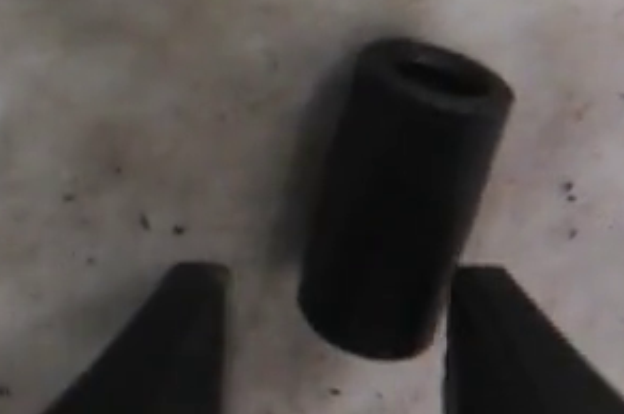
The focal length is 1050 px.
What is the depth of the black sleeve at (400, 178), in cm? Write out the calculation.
Actual size ≈ 3.7 cm
Endpoints: (344, 350), (443, 48)
Size in pixels = √((443 − 344)² + (350 − 48)²) = 318 px
Distance = focal length × actual size / size in pixels = 1050 × 3.7 / 318 = 12.2 cm
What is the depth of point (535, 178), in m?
0.15
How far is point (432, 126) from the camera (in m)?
0.11
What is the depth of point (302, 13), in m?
0.12
